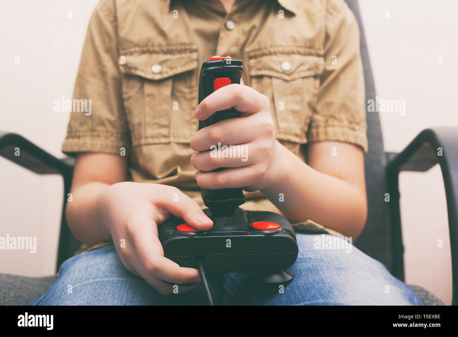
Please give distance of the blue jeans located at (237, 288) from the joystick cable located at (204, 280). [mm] 70
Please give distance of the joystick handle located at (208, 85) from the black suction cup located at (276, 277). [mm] 168
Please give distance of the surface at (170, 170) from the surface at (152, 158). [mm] 27
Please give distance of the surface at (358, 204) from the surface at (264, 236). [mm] 195
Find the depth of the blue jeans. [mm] 377
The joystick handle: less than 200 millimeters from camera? Nope.
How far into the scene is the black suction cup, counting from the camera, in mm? 344
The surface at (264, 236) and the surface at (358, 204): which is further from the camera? surface at (358, 204)
